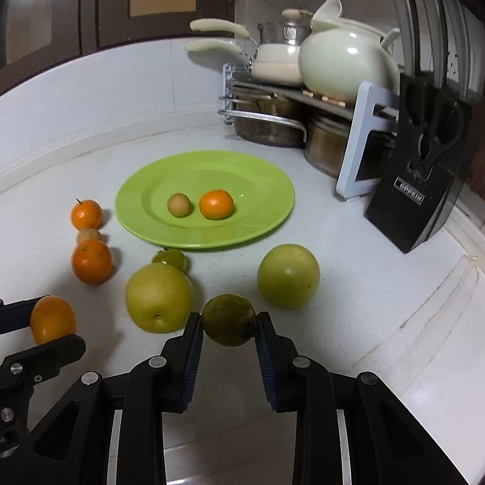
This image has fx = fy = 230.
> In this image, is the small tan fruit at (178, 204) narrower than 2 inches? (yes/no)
Yes.
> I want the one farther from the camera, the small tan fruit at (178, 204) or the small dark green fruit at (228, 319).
The small tan fruit.
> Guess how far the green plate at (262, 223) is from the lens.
8.7 inches.
